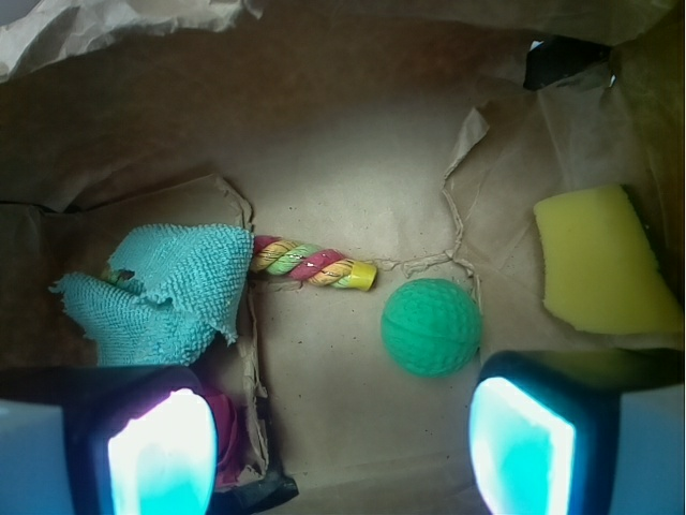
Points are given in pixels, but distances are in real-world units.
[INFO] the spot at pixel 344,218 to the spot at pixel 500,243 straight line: 7.2cm
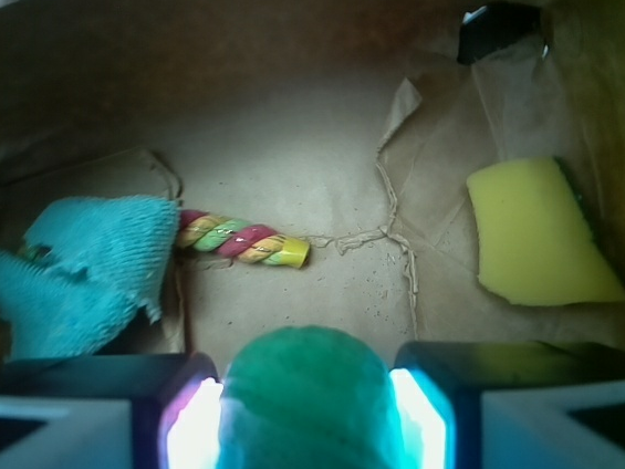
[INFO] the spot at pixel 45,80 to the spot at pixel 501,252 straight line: 19.3cm
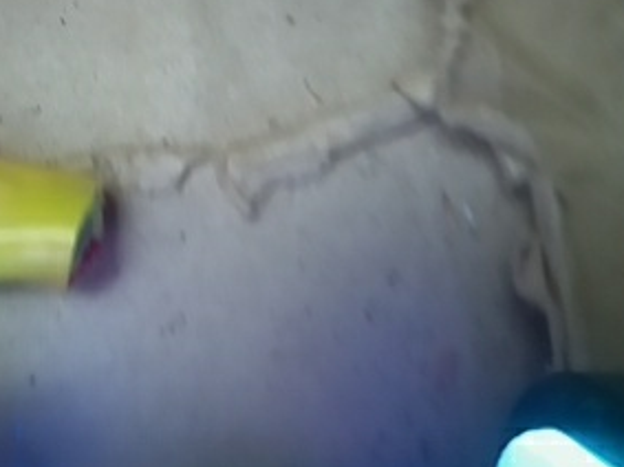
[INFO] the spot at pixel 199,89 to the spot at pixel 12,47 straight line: 2.2cm
